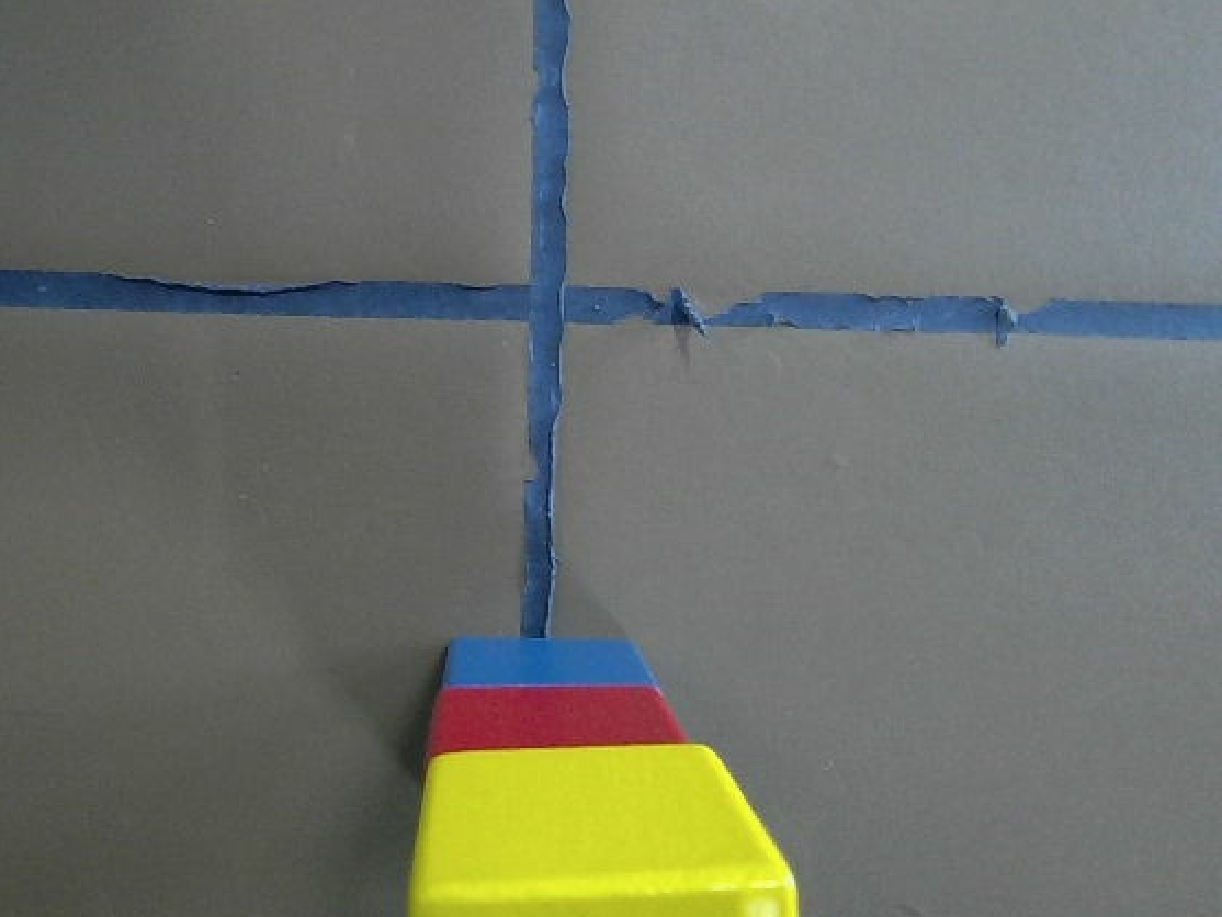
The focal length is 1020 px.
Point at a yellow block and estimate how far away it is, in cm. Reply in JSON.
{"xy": [679, 847], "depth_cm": 15.1}
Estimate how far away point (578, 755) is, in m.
0.184
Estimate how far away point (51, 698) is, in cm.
27.2
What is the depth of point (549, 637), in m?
0.276
